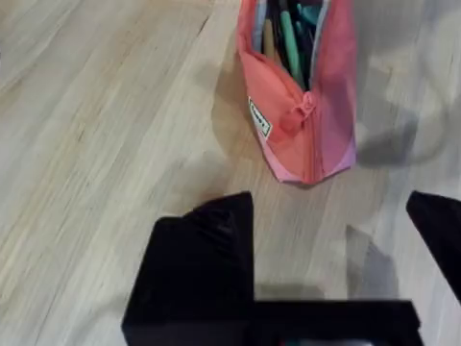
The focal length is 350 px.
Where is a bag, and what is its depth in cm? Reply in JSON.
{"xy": [304, 119], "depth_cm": 25.4}
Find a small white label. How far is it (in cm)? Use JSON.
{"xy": [264, 125], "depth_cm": 30.2}
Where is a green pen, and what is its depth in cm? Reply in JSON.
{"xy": [285, 15], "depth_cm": 34.7}
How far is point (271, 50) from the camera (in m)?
0.327
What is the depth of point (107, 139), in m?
0.330
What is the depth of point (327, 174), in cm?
30.2
